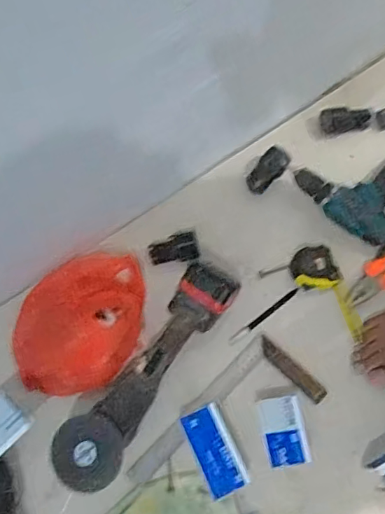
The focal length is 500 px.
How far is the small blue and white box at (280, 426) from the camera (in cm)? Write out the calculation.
Edges: (274, 396), (290, 466)
True size ≈ 10.6 cm
Size in pixels = √((290 − 274)² + (466 − 396)²) = 72 px
Distance = focal length × true size / size in pixels = 500 × 10.6 / 72 = 73.6 cm
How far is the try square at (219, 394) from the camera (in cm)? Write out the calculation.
Edges: (135, 484), (277, 344)
True size ≈ 30.3 cm
Size in pixels = √((277 − 135)² + (484 − 344)²) = 199 px
Distance = focal length × true size / size in pixels = 500 × 30.3 / 199 = 76.1 cm
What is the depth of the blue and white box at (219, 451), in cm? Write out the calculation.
Edges: (197, 409), (233, 492)
True size ≈ 13.2 cm
Size in pixels = √((233 − 197)² + (492 − 409)²) = 90 px
Distance = focal length × true size / size in pixels = 500 × 13.2 / 90 = 73.3 cm
